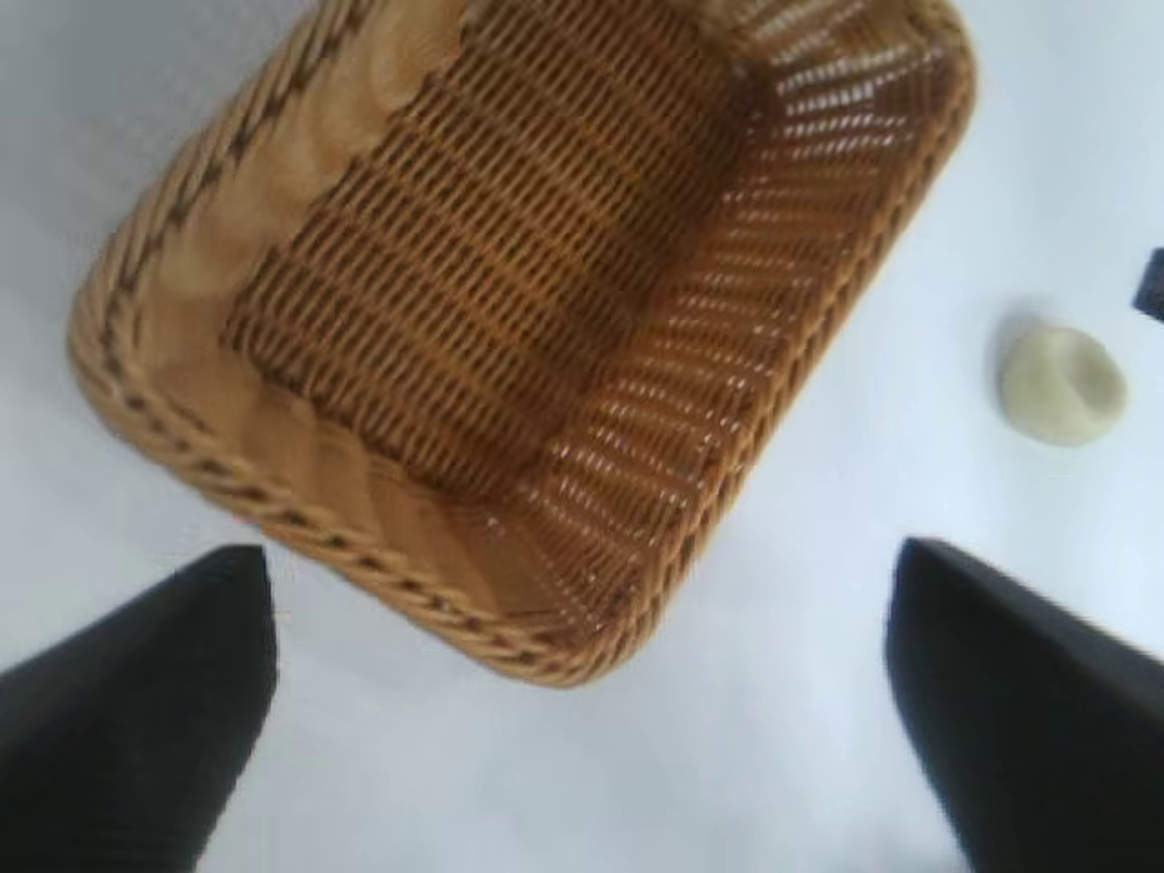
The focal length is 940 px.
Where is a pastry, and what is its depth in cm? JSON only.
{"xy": [1061, 384], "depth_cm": 47.3}
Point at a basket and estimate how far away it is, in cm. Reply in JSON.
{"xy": [391, 584], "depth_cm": 25.2}
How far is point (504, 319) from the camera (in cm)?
34.7
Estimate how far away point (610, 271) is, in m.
0.363
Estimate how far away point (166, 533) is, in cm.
30.2
